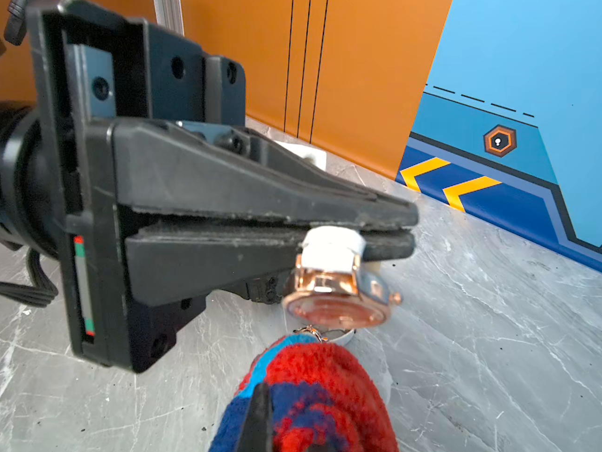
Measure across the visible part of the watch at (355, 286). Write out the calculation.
Actual size ~ 3.0 cm
Edge pixels: (295, 263), (399, 303)
Apparent size = sqrt((399 - 295)**2 + (303 - 263)**2) = 111 px
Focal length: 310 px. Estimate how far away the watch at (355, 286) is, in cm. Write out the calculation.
Depth = focal length * actual size / apparent size = 310 * 3.0 / 111 = 8.4 cm
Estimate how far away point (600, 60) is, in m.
0.38
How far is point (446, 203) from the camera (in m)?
0.58
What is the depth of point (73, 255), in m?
0.10
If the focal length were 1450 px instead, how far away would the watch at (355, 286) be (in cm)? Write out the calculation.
Depth = focal length * actual size / apparent size = 1450 * 3.0 / 111 = 39.2 cm
